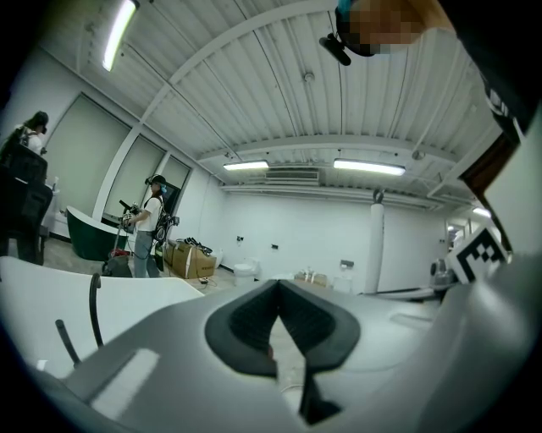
Query: Which one is farther, camera-wise: the point at x=332, y=134 or the point at x=180, y=144?
Result: the point at x=180, y=144
Query: From the camera's point of view, which is nearer: the point at x=227, y=215 or the point at x=183, y=117?
Result: the point at x=183, y=117
Query: How far would I have to move to get from the point at x=262, y=98 to the point at x=307, y=161 in a straight line (feet)?
Result: approx. 4.7 feet
Query: What's the distance to the point at x=251, y=278 from the camera position (feet)?
Result: approx. 8.9 feet
Query: closer to camera: the point at x=262, y=98 or the point at x=307, y=161?
Result: the point at x=262, y=98
Query: Determine the distance from the point at x=183, y=117 to the point at x=227, y=215. I need it in feet.
Result: approx. 9.2 feet
